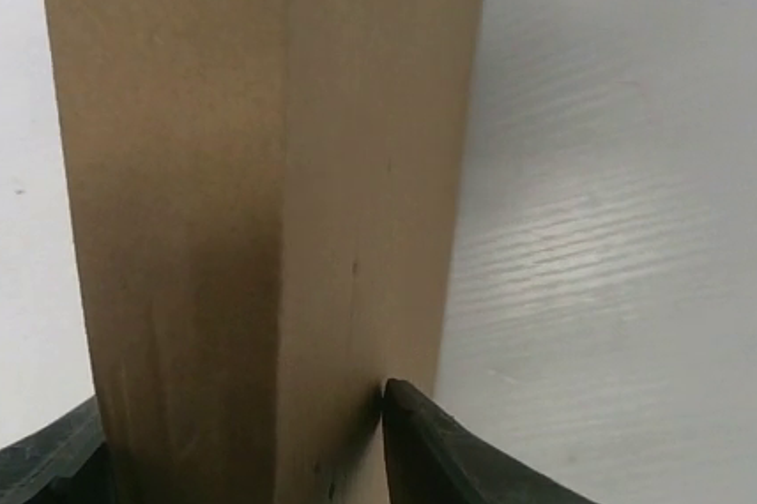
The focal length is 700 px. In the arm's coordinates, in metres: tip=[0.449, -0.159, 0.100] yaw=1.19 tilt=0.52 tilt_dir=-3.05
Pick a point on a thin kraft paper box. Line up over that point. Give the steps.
Thin kraft paper box: pixel (262, 41)
Spot straight below the gripper: (271, 387)
Offset right in the picture ≈ 0.015 m
Offset up in the picture ≈ 0.073 m
Picture right, in the arm's axes = (cos(yaw), sin(yaw)) = (cos(1.19), sin(1.19)) = (0.372, 0.928)
Picture up, in the arm's axes = (-sin(yaw), cos(yaw)) = (-0.928, 0.372)
Move = offset right × picture right + offset up × picture up = 0.015 × (0.372, 0.928) + 0.073 × (-0.928, 0.372) = (-0.062, 0.041) m
Goal = tip + move = (0.449, -0.159) + (-0.062, 0.041) = (0.387, -0.118) m
Length of the move = √((-0.062)² + 0.041²) = 0.074 m
Lined up already (within 0.02 m)? 0.074 ≥ 0.02, so no
